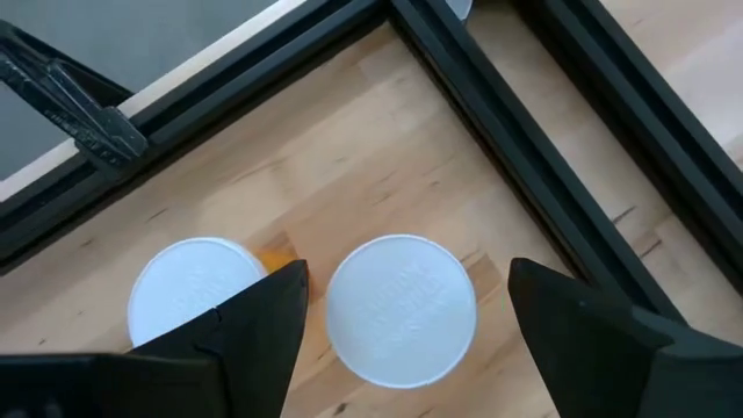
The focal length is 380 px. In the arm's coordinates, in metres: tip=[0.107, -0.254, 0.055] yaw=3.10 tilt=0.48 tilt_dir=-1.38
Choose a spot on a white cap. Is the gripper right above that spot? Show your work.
White cap: at (401, 318)
Going straight down, the gripper lands at: (415, 273)
Error right in the image ≈ -0.003 m
Error up in the image ≈ -0.012 m
Image right, in the arm's axes = (cos(yaw), sin(yaw)) = (cos(3.10), sin(3.10)) = (-0.999, 0.042)
Image up, in the arm's axes = (-sin(yaw), cos(yaw)) = (-0.042, -0.999)
Move = error right × image right + error up × image up = -0.003 × (-0.999, 0.042) + (-0.012) × (-0.042, -0.999) = (0.004, 0.012) m
Goal = tip + move = (0.107, -0.254) + (0.004, 0.012) = (0.111, -0.242) m
Distance to move = √(0.004² + 0.012²) = 0.013 m
Lined up (within 0.02 m)? 0.013 < 0.02, so yes
